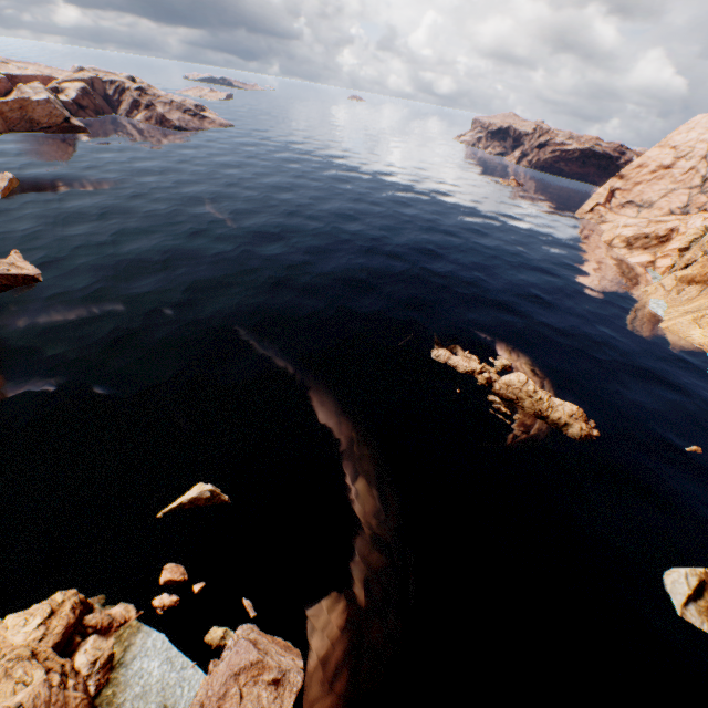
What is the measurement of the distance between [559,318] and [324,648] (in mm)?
50172

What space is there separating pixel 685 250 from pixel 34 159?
418 ft

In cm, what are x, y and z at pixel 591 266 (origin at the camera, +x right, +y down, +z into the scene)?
(4722, -1750, 7044)

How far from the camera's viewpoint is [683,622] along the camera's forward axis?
74.1ft

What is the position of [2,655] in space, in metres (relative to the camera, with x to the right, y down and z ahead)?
(-14.93, 12.81, 15.05)

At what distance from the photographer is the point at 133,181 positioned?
71.4 meters

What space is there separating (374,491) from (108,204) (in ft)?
218

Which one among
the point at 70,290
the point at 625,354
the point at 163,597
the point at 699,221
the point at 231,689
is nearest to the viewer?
the point at 231,689

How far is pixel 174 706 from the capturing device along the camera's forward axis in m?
16.5

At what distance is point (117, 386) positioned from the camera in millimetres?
30906

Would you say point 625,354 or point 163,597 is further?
point 625,354

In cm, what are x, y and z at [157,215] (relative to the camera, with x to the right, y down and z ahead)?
(-3352, -2370, 6044)

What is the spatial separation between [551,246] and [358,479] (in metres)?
72.9

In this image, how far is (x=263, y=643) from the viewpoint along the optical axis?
1772 cm

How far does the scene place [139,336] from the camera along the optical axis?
36219mm

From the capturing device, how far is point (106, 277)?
43.8 m

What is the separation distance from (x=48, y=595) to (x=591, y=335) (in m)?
59.8

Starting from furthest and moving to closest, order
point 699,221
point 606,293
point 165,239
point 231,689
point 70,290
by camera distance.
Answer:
point 699,221 → point 606,293 → point 165,239 → point 70,290 → point 231,689

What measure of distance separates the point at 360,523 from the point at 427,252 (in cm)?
5131

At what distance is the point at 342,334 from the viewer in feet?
136

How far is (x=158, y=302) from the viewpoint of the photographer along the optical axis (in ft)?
135

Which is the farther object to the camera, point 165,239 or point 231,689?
point 165,239

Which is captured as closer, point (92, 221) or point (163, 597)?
point (163, 597)
